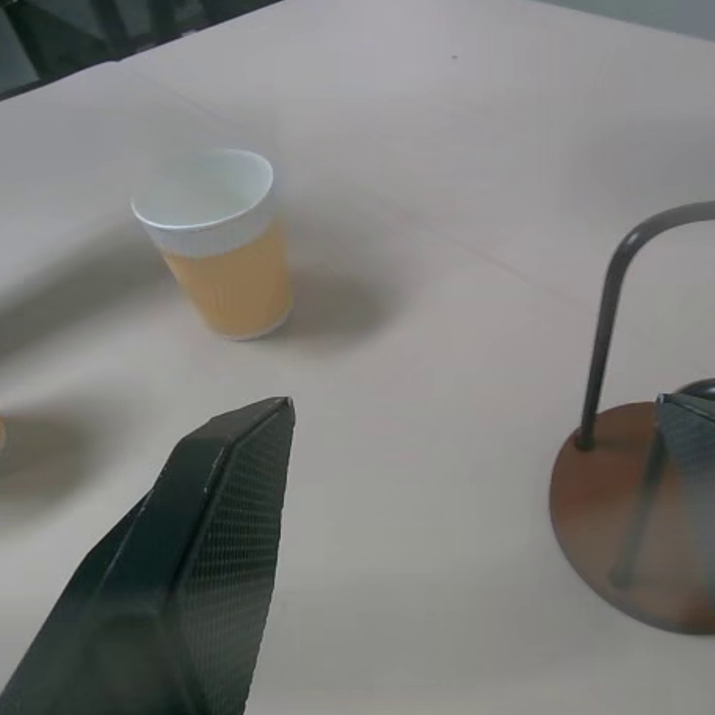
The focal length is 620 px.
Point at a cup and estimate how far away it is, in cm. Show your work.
Position in the image: (231, 198)
Endpoints: (175, 275), (275, 212)
Size in the image = √((275 − 175)² + (275 − 212)²) = 118 px
Real size ≈ 6.3 cm
Distance from the camera = focal length × real size / size in the image = 620 × 6.3 / 118 = 33.1 cm
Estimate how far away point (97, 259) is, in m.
0.42
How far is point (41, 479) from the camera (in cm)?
30.3
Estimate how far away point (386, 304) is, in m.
0.37
